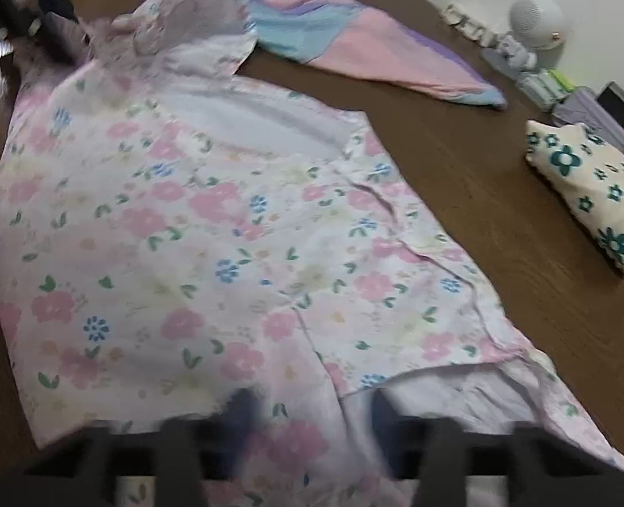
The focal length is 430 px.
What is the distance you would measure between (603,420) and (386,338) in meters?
0.180

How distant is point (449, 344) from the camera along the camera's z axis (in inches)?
7.20

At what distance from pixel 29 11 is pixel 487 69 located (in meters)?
0.515

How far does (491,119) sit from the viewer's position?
402mm

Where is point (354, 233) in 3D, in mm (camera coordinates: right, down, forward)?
(22, -10, 220)

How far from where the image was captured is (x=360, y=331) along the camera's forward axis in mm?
192

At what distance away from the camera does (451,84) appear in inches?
15.43

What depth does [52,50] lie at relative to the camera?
240 mm

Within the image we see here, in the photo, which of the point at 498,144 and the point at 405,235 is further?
the point at 498,144

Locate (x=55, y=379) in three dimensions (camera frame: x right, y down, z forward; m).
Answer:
(-0.092, 0.043, 0.129)

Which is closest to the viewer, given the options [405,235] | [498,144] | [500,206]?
[405,235]

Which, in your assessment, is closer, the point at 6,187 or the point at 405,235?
the point at 6,187

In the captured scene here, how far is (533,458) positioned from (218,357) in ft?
0.395

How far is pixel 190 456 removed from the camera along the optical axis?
7.4 cm

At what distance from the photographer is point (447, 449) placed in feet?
0.255

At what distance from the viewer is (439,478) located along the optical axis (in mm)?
67

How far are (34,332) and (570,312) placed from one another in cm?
32.2

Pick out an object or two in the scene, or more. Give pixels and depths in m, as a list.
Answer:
- pink floral garment [175,249]: 0.173 m
- dark brown wooden table [513,227]: 0.302 m
